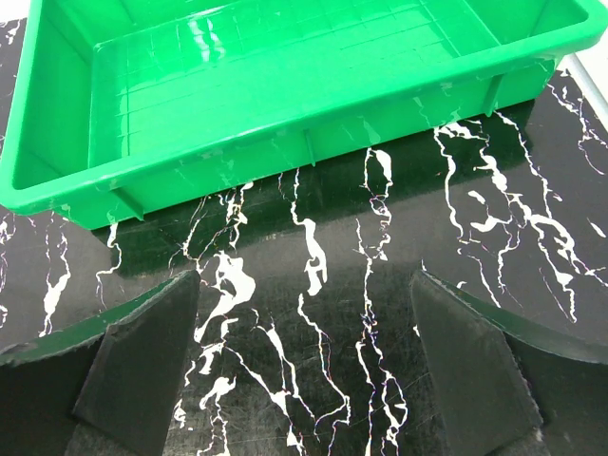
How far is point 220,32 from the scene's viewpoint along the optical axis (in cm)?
34.9

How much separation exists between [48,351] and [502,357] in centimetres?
9.4

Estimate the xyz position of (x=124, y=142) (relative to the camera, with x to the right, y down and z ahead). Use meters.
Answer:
(-0.149, -0.073, 0.301)

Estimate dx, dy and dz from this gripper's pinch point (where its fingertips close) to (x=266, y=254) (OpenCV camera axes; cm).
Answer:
(-2.5, -0.5, 9.2)

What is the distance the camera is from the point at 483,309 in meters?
0.102

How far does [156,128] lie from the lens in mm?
303

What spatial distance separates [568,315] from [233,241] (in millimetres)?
201

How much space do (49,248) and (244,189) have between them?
148 millimetres

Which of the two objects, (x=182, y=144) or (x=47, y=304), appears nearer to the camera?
(x=182, y=144)

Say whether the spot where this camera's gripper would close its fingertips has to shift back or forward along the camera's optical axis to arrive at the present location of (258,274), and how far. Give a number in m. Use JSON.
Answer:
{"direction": "forward", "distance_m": 0.086}

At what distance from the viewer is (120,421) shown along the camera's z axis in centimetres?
8.7

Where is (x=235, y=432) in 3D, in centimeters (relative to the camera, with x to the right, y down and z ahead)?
(-3.8, 10.6, 19.5)

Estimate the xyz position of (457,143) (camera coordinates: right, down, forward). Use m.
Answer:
(0.105, -0.062, 0.259)

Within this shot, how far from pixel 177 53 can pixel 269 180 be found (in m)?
0.178

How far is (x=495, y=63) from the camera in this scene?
20.7 centimetres

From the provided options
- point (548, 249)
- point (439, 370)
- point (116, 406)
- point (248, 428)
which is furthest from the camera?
point (548, 249)

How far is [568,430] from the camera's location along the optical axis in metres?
0.063

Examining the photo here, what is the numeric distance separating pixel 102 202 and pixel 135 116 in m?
0.115

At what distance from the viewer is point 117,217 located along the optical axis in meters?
0.255

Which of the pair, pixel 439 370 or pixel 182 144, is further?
pixel 182 144

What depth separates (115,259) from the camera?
0.255 meters

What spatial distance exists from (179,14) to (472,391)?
40.8 centimetres

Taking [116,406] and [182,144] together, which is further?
[182,144]

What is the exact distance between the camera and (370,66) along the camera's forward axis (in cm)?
30.1

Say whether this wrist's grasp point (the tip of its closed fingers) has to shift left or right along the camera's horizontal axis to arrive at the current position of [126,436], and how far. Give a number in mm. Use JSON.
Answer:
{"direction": "left", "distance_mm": 43}

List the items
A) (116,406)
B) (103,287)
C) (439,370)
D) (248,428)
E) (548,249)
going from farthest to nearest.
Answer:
1. (103,287)
2. (548,249)
3. (248,428)
4. (439,370)
5. (116,406)

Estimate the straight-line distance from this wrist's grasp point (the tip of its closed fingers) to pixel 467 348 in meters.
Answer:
0.069
